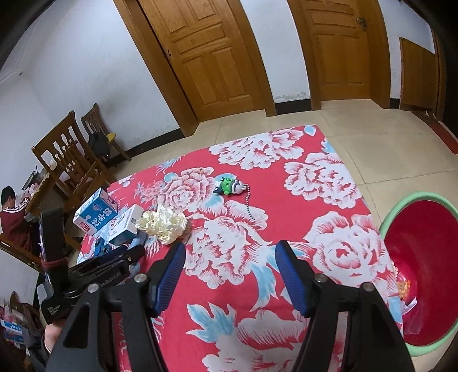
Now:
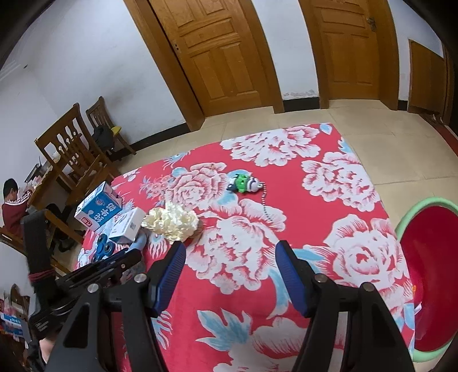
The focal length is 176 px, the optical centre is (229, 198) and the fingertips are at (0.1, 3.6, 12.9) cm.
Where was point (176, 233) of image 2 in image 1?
[167, 234]
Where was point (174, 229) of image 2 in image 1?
[165, 230]
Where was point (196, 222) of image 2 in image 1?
[185, 223]
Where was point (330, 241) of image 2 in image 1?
[309, 237]
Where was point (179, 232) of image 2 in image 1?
[168, 232]
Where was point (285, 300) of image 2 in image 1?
[267, 293]
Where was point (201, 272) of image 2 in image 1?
[189, 269]
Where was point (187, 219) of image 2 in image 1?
[176, 220]
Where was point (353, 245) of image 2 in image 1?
[333, 240]
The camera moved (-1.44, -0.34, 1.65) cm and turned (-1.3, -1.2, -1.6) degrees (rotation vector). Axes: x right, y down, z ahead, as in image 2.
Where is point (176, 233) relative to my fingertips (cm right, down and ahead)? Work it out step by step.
Same point in image 1: (167, 234)
Lens distortion: small
Without the rotation = (167, 234) rotated by (1.3, 1.2, 1.6) degrees = (170, 228)
Shift in x = 170 − 176 = -6 px, too small to triangulate
Depth ≈ 19.7 cm
Right of the camera ≈ -6.2 cm
Down from the camera ≈ 4.1 cm
From the fingertips = (right, down, depth) − fingertips = (-6.2, 4.1, 19.7) − (0.1, 3.6, 12.9) = (-6.3, 0.5, 6.8) cm
Is that point where the fingertips would close? no
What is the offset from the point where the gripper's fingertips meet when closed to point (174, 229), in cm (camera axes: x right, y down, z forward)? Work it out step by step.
Same point in image 1: (165, 230)
Lens distortion: small
Without the rotation = (165, 230) rotated by (1.3, 1.2, 1.6) degrees = (169, 224)
Shift in x = 169 − 174 = -5 px, too small to triangulate
Depth ≈ 19.0 cm
Right of the camera ≈ -6.2 cm
Down from the camera ≈ 3.5 cm
From the fingertips = (right, down, depth) − fingertips = (-6.2, 3.5, 19.0) − (0.1, 3.6, 12.9) = (-6.3, -0.1, 6.1) cm
Is that point where the fingertips would close? no
